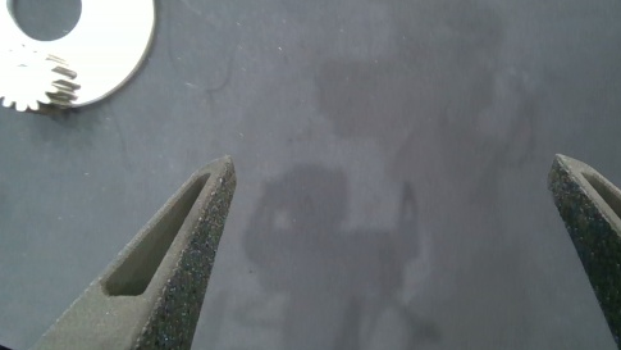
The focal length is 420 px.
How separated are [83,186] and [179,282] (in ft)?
0.86

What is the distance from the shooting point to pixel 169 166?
0.31 m

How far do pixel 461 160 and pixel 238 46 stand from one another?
0.608ft

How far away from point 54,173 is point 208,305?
0.470ft

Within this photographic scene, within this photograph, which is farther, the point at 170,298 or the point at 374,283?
the point at 374,283

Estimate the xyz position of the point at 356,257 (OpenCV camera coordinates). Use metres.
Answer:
(0.036, 0.062, 0.313)

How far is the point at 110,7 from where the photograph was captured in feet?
1.00

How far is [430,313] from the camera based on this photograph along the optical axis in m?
0.31

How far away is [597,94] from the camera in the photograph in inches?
12.06

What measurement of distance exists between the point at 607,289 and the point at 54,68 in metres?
0.32

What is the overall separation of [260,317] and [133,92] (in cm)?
18.7

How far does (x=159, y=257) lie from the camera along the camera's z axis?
0.10 m

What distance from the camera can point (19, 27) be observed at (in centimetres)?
30.9

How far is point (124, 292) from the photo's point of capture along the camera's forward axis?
3.38 inches

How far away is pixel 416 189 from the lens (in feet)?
1.02

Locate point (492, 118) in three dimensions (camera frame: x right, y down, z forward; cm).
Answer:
(14.0, -4.3, 30.8)

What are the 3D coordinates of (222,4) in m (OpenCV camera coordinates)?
(-0.062, -0.121, 0.308)

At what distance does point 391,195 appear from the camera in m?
0.31

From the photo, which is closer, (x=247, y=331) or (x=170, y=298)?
(x=170, y=298)

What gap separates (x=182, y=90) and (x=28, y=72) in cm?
9.0

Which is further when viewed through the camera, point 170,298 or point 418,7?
point 418,7
